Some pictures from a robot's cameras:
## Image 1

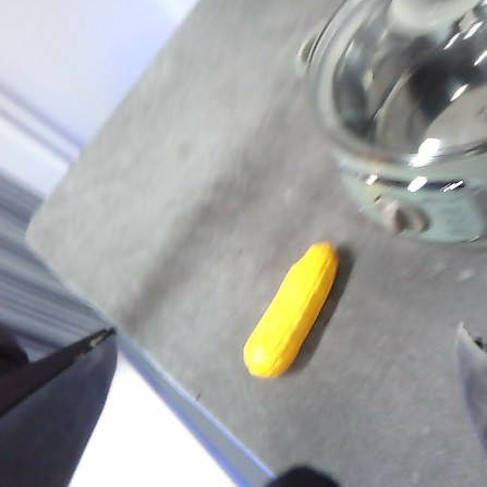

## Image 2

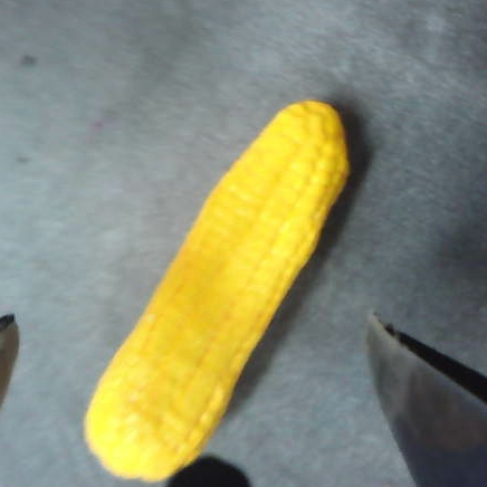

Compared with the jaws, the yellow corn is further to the left in the image.
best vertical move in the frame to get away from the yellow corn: up
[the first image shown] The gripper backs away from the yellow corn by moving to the right.
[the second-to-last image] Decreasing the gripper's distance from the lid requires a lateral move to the right.
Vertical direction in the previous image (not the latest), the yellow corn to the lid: up.
